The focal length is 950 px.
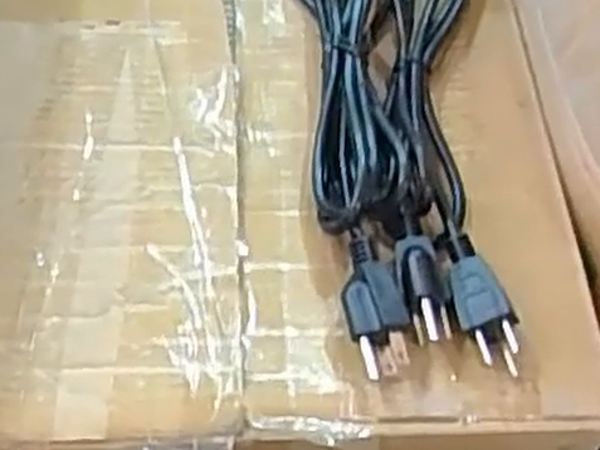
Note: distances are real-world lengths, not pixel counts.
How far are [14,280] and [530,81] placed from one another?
294mm

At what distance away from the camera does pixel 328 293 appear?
18.26 inches

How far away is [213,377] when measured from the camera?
0.429 metres

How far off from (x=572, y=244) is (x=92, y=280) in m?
0.237

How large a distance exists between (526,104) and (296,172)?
0.131m

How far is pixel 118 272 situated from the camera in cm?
45.6

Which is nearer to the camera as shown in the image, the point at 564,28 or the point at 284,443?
the point at 284,443

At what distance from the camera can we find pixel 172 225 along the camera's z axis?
0.471m

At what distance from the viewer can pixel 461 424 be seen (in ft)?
1.396

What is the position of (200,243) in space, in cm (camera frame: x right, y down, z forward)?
(-4.9, 0.9, 46.8)

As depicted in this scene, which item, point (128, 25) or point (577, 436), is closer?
point (577, 436)

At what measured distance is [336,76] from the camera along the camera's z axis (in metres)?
0.510

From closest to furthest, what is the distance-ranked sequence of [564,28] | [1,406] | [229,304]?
[1,406] < [229,304] < [564,28]

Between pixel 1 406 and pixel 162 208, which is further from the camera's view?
pixel 162 208

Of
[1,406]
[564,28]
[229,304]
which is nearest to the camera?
[1,406]

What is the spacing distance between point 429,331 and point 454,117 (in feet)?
0.470

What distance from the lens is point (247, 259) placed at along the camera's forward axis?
0.469 m

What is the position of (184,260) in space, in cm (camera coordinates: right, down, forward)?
(-5.7, 1.7, 46.2)

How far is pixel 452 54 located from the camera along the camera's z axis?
0.553m

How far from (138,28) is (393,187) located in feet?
0.599

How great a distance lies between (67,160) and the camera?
1.600 ft

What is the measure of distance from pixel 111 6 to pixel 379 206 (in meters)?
0.208

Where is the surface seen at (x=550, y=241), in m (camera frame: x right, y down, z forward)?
(0.124, 0.008, 0.478)
